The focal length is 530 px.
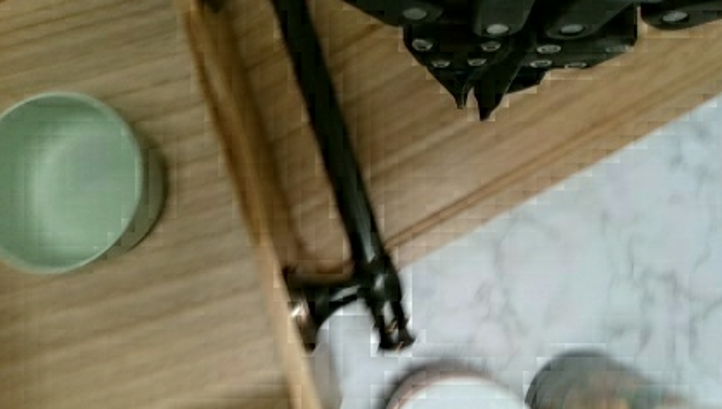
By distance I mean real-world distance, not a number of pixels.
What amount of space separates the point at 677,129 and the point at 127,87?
418 millimetres

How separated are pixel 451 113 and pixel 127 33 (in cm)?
24.8

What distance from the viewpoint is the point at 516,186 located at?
1.322 feet

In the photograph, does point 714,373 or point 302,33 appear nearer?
point 302,33

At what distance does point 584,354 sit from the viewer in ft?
1.33

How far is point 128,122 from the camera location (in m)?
0.40

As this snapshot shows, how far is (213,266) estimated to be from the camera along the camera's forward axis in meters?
0.39

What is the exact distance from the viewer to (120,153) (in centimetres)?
39.0

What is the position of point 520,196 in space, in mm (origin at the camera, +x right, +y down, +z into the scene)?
(121, -6, 402)

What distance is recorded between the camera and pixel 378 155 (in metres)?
0.41

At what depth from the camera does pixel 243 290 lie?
0.39 m

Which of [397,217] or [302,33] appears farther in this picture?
[397,217]

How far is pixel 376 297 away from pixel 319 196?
10.8cm

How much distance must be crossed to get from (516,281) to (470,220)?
2.40 inches

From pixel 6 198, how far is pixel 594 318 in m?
0.43

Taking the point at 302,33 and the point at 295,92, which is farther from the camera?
the point at 295,92

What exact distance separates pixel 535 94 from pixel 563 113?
0.03m

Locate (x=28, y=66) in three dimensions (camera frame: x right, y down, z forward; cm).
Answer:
(-24.6, -10.2, 39.9)

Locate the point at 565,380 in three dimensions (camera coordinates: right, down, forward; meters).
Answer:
(0.145, 0.125, 0.379)

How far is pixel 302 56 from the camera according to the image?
1.100 ft

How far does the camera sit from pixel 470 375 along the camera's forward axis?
37.1 centimetres
